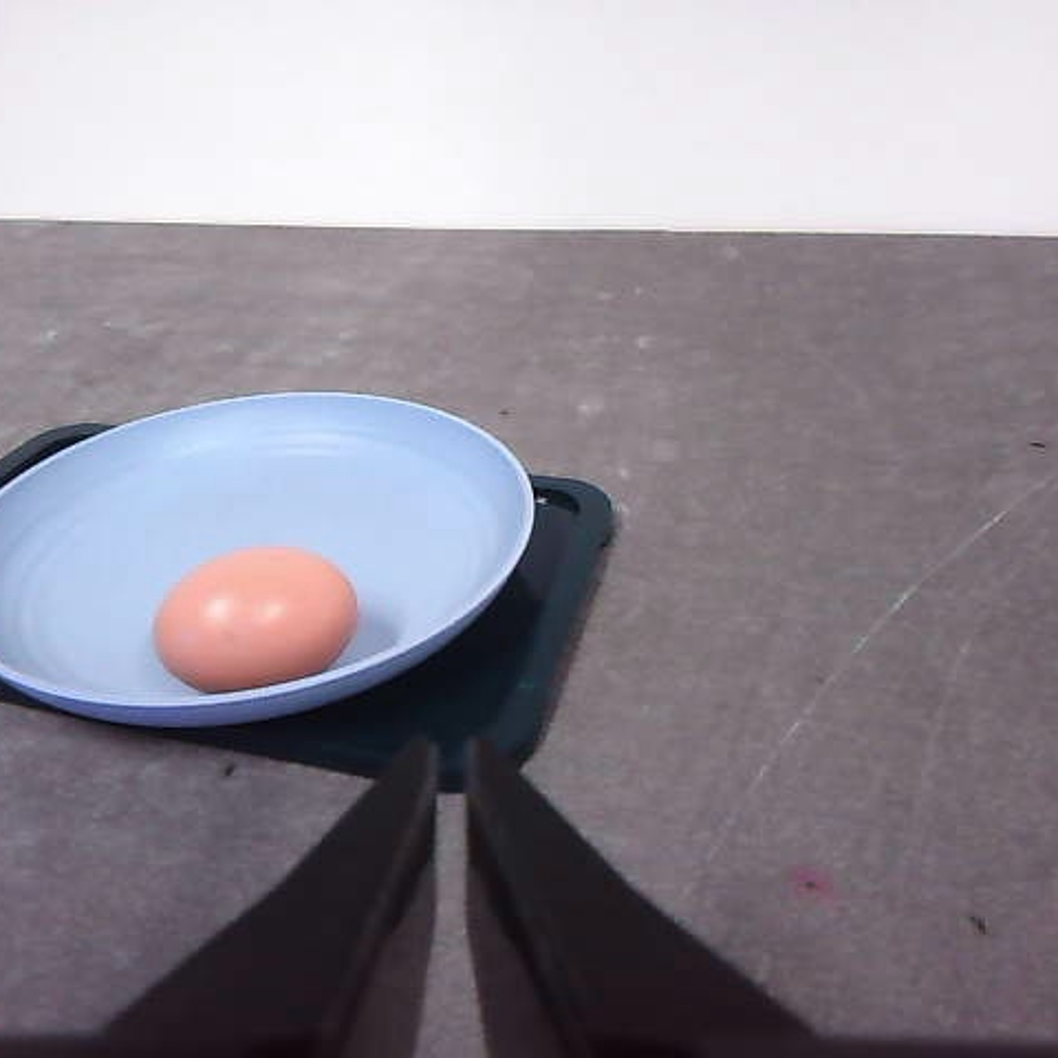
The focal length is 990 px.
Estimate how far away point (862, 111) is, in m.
0.646
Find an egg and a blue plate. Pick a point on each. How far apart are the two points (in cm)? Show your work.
Egg: at (263, 616), depth ~ 28.7 cm
Blue plate: at (406, 494), depth ~ 39.6 cm
Offset across the image ~ 5.3 cm
Depth offset = 39.6 - 28.7 = 10.9 cm
Straight-line distance = sqrt(offset across the image**2 + depth offset**2) = sqrt(5.3**2 + 10.9**2) = 12.1 cm
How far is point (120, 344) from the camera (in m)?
0.585
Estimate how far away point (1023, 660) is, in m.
0.313
